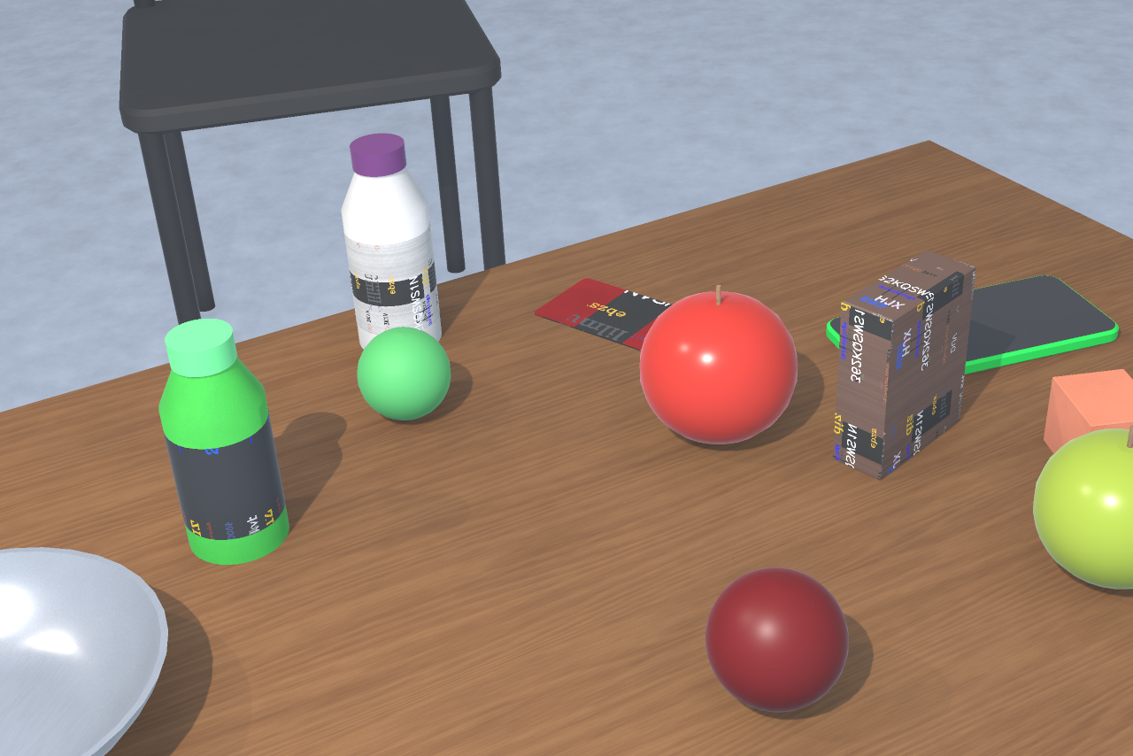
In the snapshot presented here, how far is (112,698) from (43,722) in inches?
1.16

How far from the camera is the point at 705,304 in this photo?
2.466ft

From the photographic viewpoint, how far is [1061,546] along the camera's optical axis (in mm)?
648

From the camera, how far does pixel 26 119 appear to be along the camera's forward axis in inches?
114.96

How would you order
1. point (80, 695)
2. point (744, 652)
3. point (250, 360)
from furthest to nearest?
point (250, 360)
point (80, 695)
point (744, 652)

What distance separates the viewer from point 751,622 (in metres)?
0.583

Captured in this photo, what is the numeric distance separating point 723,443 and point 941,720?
20.4 cm

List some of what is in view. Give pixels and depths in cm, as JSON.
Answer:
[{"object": "card", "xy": [605, 312], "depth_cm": 90.0}, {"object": "bottle", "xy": [389, 242], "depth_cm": 82.8}]

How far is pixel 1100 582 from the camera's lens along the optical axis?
64.9 centimetres

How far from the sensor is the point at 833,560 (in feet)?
2.272

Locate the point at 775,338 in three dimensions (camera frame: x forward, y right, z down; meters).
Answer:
(0.743, 0.104, -0.020)

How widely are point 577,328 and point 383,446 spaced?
6.08 inches

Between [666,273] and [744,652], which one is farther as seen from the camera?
[666,273]

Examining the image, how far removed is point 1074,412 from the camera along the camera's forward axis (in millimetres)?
725

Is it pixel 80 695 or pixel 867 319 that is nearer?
pixel 80 695

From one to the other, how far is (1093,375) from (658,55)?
7.894ft

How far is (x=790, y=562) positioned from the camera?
69.3 cm

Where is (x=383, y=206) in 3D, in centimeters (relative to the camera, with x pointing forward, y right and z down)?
(82.1, -10.0, -9.4)
